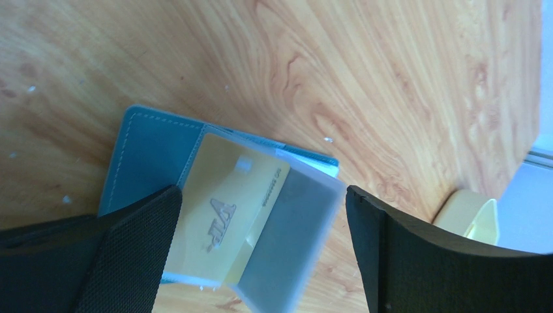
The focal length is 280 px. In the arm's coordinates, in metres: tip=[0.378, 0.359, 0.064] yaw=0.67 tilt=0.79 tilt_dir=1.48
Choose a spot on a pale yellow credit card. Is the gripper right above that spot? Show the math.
Pale yellow credit card: at (237, 176)
Going straight down, the gripper lands at: (241, 177)
Gap right in the picture ~ -0.003 m
Gap up in the picture ~ 0.001 m
Picture right, in the arm's axes = (cos(yaw), sin(yaw)) = (cos(0.67), sin(0.67)) = (0.784, 0.621)
Picture up, in the arm's axes = (-sin(yaw), cos(yaw)) = (-0.621, 0.784)
Move = gap right * picture right + gap up * picture up = -0.003 * (0.784, 0.621) + 0.001 * (-0.621, 0.784) = (-0.003, -0.001) m
Goal = tip + move = (0.378, 0.359) + (-0.003, -0.001) = (0.375, 0.358) m
Distance to move = sqrt((-0.003)**2 + (-0.001)**2) = 0.003 m
Lined up (within 0.02 m)? 0.003 < 0.02, so yes
